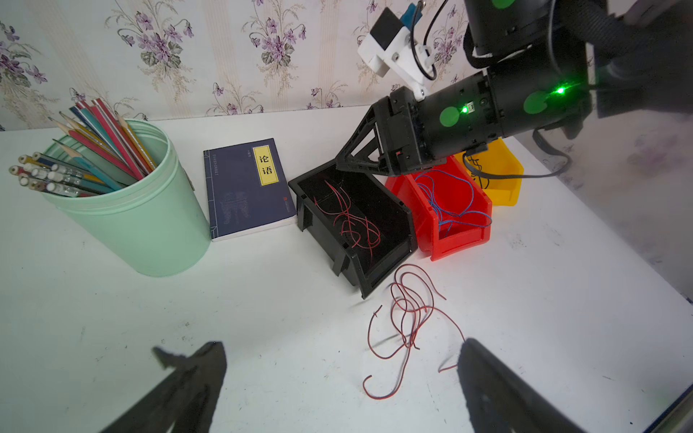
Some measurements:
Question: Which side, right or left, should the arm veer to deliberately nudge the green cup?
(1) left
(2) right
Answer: 1

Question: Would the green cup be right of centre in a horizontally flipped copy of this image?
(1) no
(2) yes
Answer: 2

